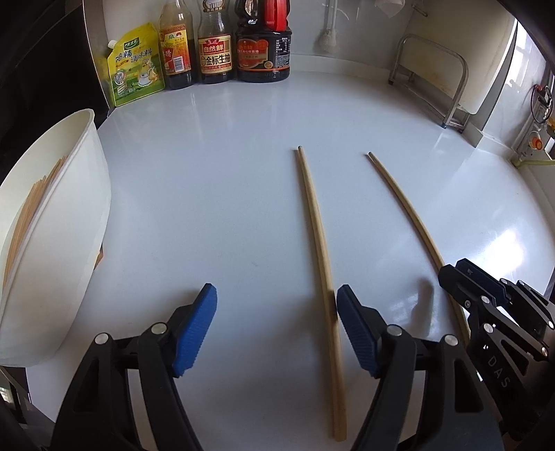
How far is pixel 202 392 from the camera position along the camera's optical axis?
91 millimetres

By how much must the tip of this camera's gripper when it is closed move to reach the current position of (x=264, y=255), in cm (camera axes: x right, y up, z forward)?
(-0.8, 2.0, 0.9)

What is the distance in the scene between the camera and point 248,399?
91mm

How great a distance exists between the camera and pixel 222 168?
18.2cm

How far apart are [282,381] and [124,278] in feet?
0.417

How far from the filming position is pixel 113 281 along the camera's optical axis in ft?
0.398

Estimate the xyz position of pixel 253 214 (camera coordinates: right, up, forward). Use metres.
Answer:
(-0.017, 0.014, 0.156)

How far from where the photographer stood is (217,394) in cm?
9.1

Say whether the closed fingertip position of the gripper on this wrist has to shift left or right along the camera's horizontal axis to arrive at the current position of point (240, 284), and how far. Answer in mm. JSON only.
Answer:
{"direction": "left", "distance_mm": 23}

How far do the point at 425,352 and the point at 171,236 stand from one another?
0.168 metres

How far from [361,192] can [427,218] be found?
0.232 ft

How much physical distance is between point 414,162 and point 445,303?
16.8 centimetres

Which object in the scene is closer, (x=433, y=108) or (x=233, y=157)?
(x=233, y=157)

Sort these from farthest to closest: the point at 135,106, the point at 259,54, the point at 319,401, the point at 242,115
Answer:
the point at 135,106 → the point at 259,54 → the point at 242,115 → the point at 319,401

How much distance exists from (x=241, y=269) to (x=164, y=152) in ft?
0.538

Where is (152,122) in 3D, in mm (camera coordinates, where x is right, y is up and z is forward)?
(-181, 160, 239)

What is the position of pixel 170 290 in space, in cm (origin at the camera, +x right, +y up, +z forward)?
(-6.9, -3.8, 12.3)

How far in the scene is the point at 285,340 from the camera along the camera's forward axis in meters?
0.111

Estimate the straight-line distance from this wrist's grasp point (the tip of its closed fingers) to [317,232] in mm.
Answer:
48

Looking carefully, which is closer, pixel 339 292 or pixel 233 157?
pixel 339 292

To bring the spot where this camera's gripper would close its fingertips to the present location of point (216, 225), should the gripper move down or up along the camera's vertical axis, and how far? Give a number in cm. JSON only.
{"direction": "up", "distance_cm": 4.0}

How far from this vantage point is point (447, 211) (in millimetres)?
169

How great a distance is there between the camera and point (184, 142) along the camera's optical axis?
0.206m

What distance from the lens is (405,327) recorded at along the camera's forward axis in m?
0.113

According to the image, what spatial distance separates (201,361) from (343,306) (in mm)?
87

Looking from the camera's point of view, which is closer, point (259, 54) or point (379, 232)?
point (379, 232)

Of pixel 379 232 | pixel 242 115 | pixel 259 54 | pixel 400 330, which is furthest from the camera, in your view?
pixel 259 54
